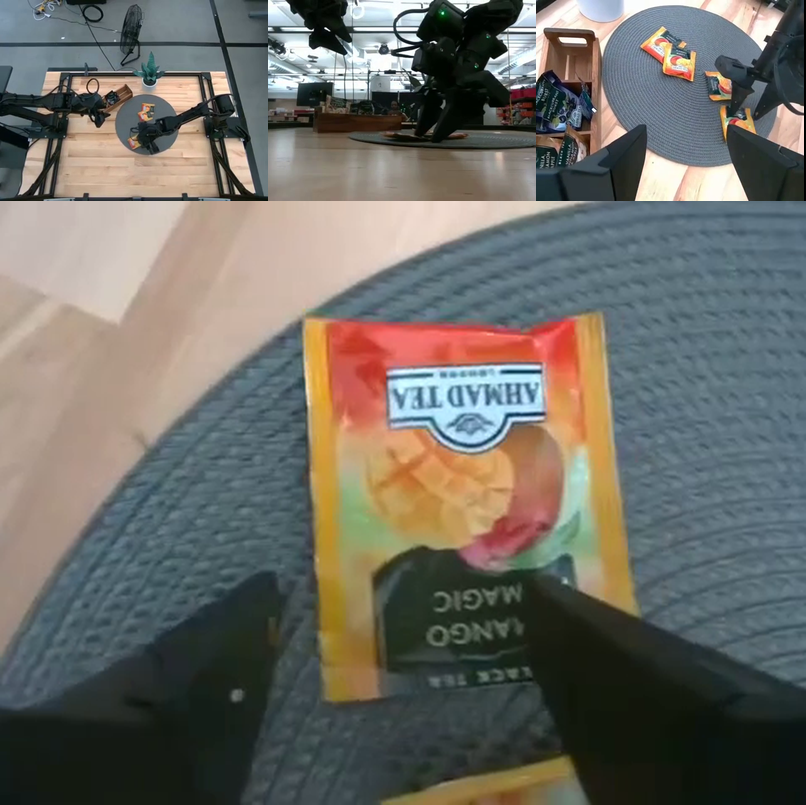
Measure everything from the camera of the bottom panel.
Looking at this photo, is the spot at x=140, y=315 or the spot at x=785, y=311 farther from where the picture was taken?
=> The spot at x=785, y=311
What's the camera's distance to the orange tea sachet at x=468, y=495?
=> 0.109 m
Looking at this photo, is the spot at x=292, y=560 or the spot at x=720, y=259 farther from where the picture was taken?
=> The spot at x=720, y=259
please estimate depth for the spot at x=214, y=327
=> 0.114 m
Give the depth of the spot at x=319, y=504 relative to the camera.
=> 0.104 m
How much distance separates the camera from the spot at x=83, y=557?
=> 0.099 m
